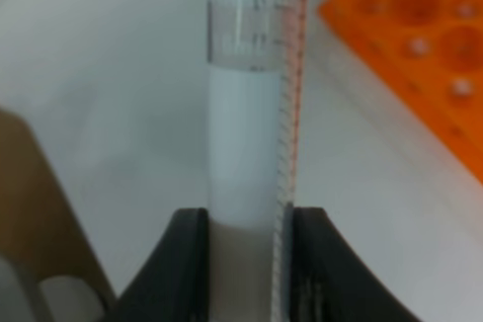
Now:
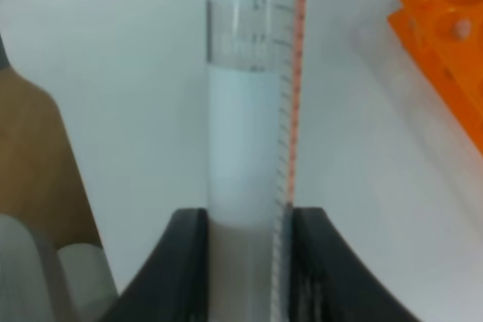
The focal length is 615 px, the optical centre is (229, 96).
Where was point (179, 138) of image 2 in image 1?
[146, 136]
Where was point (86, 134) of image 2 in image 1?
[59, 145]
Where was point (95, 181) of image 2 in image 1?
[73, 185]
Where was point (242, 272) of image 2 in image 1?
moved
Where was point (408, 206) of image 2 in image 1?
[351, 162]
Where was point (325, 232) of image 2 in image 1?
on the gripper
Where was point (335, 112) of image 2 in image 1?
hidden
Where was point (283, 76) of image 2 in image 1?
moved
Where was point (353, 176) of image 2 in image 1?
[303, 145]
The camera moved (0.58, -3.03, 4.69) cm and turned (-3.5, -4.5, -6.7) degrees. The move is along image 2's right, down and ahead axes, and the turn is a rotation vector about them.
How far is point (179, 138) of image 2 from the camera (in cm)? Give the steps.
Match in image 1: (146, 136)
Lens distortion: small
Corrected for the turn = (146, 136) rotated by (3.5, 4.5, 6.7) degrees = (193, 91)
Parallax in y = 91 - 138 = -47 px
Pixels from centre = 91 - 96 = -5 px
Depth = (focal length × move down - pixels from centre × move ahead) / parallax = (615 × (-3.03) - (-5) × 4.69) / (-47) = (-1863.45 - (-23.45)) / (-47) = -1840 / (-47) = 39.1 cm
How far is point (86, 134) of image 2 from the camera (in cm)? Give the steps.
Match in image 1: (59, 145)
Lens distortion: small
Corrected for the turn = (59, 145) rotated by (3.5, 4.5, 6.7) degrees = (108, 90)
Parallax in y = 90 - 134 = -44 px
Pixels from centre = 90 - 96 = -6 px
Depth = (focal length × move down - pixels from centre × move ahead) / parallax = (615 × (-3.03) - (-6) × 4.69) / (-44) = (-1863.45 - (-28.14)) / (-44) = -1835.31 / (-44) = 41.7 cm
